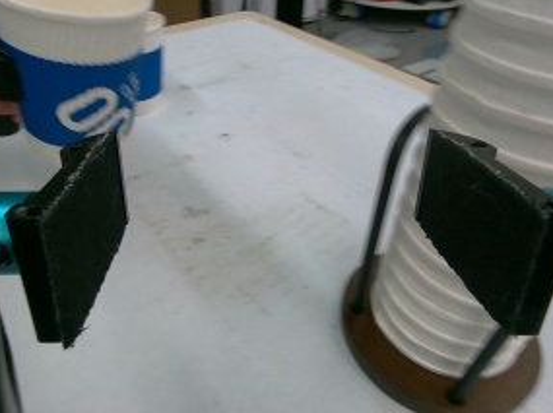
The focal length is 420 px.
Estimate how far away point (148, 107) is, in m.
0.456
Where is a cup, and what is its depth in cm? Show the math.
Pixel: (92, 39)
Edges: (16, 64), (144, 21)
Apparent size = sqrt((144 - 16)^2 + (64 - 21)^2) = 135 px
Actual size: about 6.3 cm
Depth = focal length * actual size / apparent size = 420 * 6.3 / 135 = 19.6 cm
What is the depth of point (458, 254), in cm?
9.4
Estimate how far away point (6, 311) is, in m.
0.258
